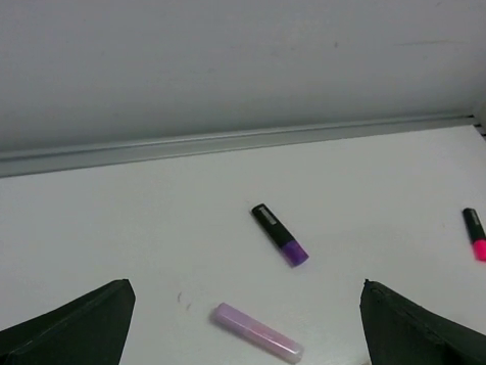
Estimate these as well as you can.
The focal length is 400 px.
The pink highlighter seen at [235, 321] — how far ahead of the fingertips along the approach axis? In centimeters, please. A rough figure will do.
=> Roughly 15 centimeters
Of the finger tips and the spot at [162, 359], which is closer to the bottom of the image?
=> The spot at [162, 359]
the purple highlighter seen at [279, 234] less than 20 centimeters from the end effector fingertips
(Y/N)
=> N
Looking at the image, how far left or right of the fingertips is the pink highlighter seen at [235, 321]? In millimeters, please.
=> 23 millimeters left
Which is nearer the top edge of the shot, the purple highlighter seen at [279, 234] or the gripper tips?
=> The purple highlighter seen at [279, 234]
